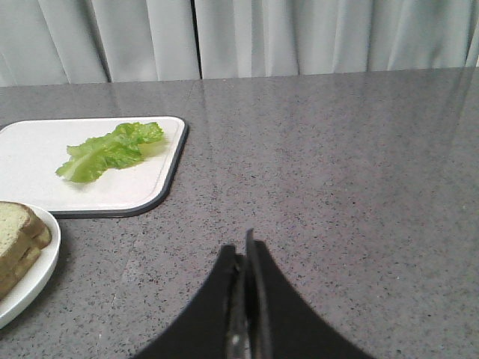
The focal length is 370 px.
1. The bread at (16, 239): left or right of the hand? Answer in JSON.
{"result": "left"}
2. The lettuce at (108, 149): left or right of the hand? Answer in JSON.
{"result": "left"}
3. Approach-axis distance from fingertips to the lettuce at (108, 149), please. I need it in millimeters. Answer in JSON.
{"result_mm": 383}
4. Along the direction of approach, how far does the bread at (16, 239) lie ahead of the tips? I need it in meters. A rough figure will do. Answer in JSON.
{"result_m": 0.20}
